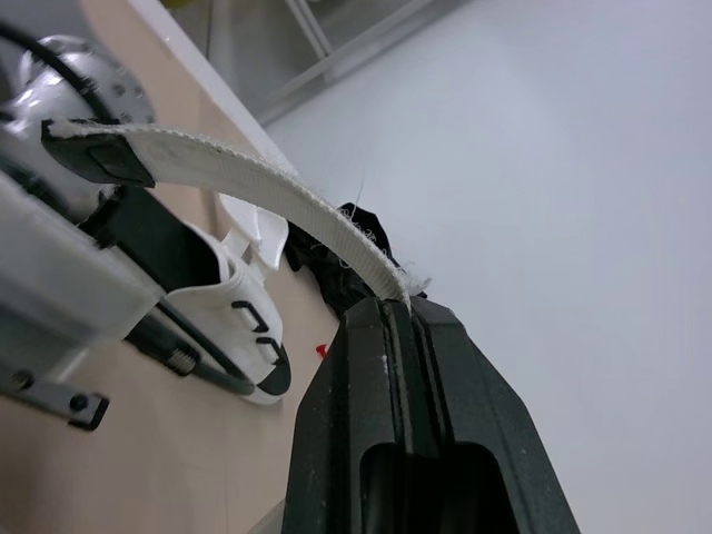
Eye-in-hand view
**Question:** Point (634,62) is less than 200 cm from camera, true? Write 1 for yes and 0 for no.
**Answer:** 1

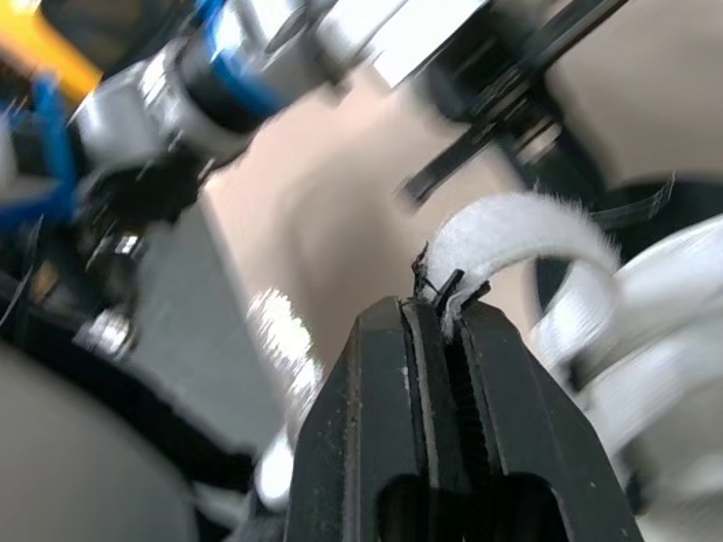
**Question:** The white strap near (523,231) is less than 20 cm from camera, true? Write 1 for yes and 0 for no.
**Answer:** 1

